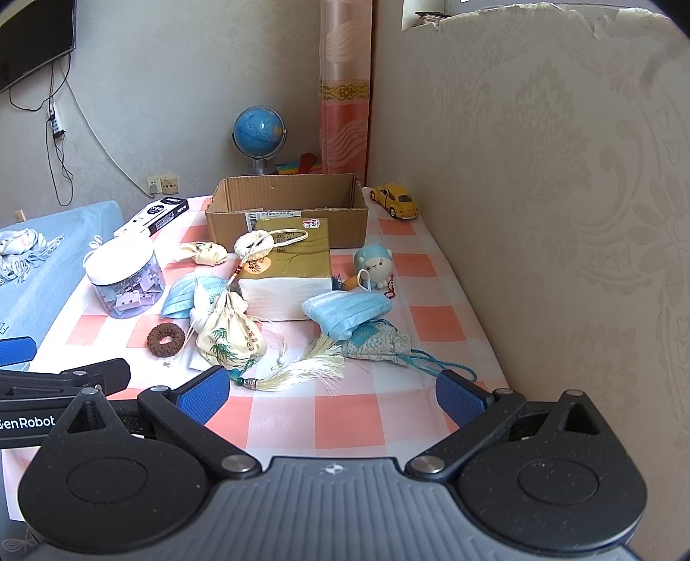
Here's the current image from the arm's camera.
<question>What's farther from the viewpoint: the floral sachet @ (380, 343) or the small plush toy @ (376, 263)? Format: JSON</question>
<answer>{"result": "small plush toy"}</answer>
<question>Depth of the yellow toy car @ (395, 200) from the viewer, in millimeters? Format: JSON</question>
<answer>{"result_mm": 537}</answer>
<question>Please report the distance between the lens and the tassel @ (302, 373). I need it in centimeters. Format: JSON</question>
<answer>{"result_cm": 29.8}</answer>
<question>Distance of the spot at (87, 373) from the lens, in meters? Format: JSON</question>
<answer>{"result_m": 0.112}</answer>
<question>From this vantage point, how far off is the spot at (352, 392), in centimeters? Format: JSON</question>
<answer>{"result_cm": 28.3}</answer>
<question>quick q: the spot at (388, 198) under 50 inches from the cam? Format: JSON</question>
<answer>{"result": true}</answer>
